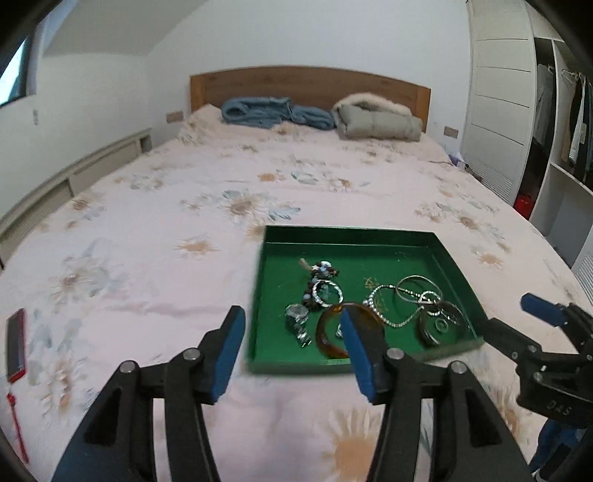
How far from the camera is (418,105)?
1328mm

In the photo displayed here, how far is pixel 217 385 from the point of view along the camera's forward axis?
0.215ft

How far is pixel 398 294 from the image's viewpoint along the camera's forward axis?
0.934ft

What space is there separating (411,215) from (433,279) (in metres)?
0.21

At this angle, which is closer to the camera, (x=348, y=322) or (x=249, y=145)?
(x=348, y=322)

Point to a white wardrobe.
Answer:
(497, 122)

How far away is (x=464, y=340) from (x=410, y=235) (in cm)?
20.3

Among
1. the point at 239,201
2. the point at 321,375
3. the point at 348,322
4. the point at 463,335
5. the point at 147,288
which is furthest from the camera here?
the point at 239,201

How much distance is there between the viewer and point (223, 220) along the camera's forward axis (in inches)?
17.11

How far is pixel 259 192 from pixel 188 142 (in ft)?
2.80

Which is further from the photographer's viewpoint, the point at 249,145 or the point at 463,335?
the point at 249,145

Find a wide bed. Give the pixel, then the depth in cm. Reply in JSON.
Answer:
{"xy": [230, 208], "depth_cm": 47.6}

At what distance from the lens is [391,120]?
1.06 m

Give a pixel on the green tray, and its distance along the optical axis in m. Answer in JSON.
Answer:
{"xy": [348, 234], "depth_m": 0.360}

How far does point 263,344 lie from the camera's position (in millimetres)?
230

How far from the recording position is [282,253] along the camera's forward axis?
13.77 inches

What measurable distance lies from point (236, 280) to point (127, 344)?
17.6 centimetres

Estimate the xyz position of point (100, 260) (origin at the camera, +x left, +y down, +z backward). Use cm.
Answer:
(37.2, 1.9, -32.3)

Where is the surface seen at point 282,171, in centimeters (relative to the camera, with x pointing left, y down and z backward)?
(3.4, -23.9, -66.6)

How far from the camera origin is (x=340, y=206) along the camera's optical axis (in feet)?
1.61
